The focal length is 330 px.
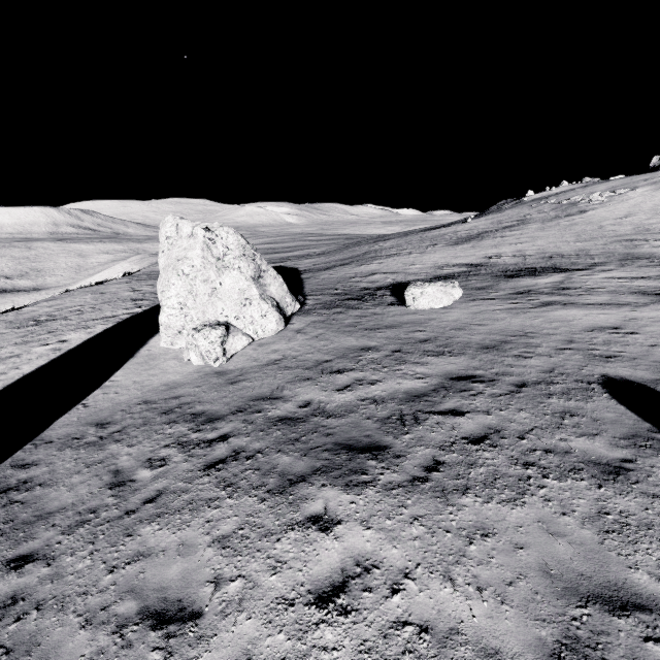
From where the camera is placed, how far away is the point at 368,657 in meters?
3.85

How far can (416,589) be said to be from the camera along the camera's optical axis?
14.3ft

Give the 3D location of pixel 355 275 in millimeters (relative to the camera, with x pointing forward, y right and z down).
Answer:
(28125, 2153, -4614)

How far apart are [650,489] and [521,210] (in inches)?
2099

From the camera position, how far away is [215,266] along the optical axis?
14.4 meters

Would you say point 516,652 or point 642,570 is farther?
point 642,570

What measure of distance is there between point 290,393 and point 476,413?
5276 millimetres

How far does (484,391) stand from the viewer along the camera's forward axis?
28.4ft

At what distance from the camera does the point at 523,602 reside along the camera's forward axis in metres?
4.07

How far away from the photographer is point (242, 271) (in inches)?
593

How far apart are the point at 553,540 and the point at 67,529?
8.98 meters

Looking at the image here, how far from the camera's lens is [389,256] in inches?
1393

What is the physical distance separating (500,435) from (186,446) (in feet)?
25.0

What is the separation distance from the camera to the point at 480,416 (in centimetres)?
766

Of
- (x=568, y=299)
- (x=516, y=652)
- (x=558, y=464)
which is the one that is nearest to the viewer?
(x=516, y=652)

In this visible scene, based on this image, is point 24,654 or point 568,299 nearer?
point 24,654

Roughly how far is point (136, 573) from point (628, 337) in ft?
48.3

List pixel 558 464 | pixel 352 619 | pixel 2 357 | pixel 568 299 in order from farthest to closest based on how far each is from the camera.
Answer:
pixel 2 357, pixel 568 299, pixel 558 464, pixel 352 619

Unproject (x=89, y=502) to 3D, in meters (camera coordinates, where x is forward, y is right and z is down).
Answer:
(7.45, -5.44, 3.90)

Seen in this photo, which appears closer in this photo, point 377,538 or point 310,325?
point 377,538

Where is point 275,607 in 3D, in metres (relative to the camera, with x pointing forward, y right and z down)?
(4.48, -0.74, 3.78)

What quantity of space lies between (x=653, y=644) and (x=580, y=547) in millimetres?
1107

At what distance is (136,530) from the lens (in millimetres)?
6324
